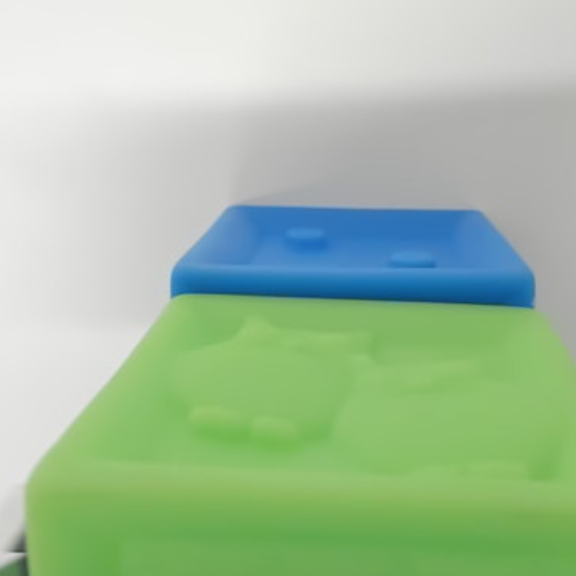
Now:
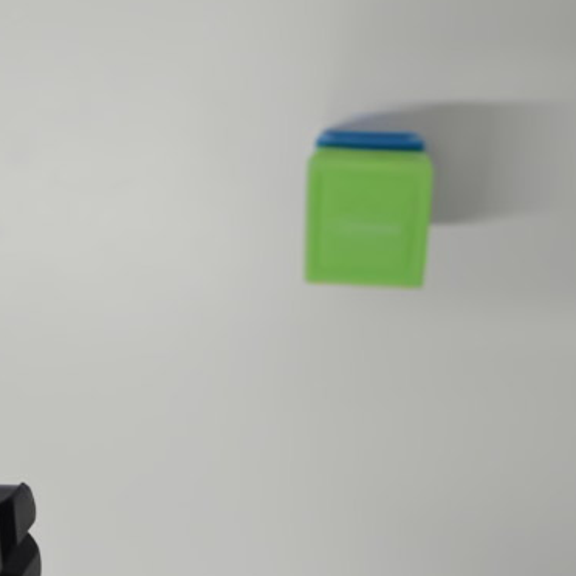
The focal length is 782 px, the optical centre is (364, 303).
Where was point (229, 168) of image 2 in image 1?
out of view
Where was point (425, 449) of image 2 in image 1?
out of view
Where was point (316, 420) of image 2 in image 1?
out of view
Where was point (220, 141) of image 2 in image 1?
out of view
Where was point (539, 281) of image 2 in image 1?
out of view
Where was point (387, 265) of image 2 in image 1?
out of view
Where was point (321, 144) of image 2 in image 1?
[188, 290]
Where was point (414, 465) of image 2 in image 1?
out of view
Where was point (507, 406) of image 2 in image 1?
out of view
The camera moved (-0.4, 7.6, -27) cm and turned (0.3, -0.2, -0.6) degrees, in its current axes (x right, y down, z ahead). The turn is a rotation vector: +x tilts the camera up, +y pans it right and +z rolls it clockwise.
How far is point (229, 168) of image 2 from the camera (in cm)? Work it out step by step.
In image 1: out of view, so can't triangulate
Depth: about 43.9 cm
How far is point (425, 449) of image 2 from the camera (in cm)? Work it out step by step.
In image 1: out of view, so can't triangulate
Depth: about 48.8 cm
